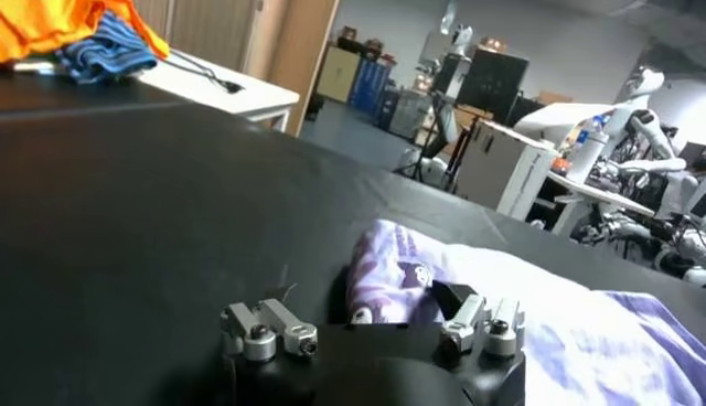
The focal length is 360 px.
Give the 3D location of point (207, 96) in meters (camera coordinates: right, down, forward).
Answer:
(-0.290, -0.214, 0.721)

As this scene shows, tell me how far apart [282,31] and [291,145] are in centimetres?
188.1

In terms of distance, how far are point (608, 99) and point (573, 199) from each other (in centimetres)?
578.2

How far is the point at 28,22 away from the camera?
1.522ft

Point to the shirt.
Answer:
(574, 309)

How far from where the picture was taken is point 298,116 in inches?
80.78

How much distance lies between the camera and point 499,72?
206.9 cm

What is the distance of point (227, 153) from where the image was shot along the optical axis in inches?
17.49

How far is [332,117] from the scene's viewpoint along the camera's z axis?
5.824 metres

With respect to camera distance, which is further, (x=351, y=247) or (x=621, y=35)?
(x=621, y=35)

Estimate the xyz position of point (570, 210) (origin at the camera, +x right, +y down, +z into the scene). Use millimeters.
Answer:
(865, 24, 1431)

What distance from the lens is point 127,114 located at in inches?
17.88

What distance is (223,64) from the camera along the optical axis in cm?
183.7

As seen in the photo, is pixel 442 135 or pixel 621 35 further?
pixel 621 35

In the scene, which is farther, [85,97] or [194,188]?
[85,97]

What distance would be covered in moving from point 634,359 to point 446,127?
351.6 cm

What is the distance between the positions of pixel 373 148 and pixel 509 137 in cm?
343.5

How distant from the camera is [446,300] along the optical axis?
220 mm
